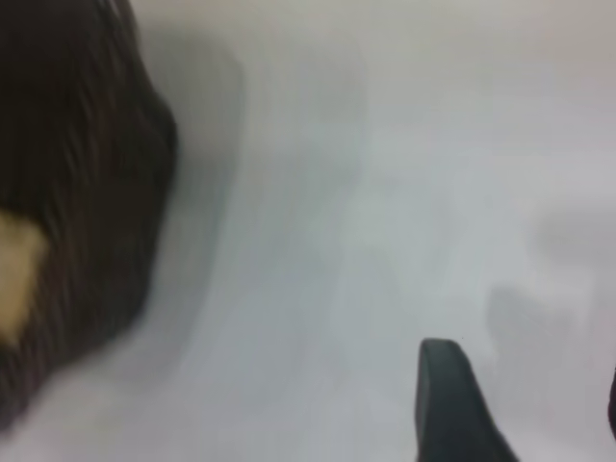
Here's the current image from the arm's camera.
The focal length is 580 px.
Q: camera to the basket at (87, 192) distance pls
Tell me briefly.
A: From the viewpoint of this photo, the basket at (87, 192) is 9.1 inches away.
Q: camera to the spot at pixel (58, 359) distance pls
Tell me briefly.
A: From the viewpoint of this photo, the spot at pixel (58, 359) is 9.5 inches away.
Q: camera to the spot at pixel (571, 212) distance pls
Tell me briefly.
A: From the viewpoint of this photo, the spot at pixel (571, 212) is 10.2 inches away.
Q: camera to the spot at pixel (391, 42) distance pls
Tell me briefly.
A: From the viewpoint of this photo, the spot at pixel (391, 42) is 11.6 inches away.
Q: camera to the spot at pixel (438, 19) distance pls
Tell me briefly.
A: From the viewpoint of this photo, the spot at pixel (438, 19) is 11.4 inches away.
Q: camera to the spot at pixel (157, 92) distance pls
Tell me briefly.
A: From the viewpoint of this photo, the spot at pixel (157, 92) is 13.1 inches away.
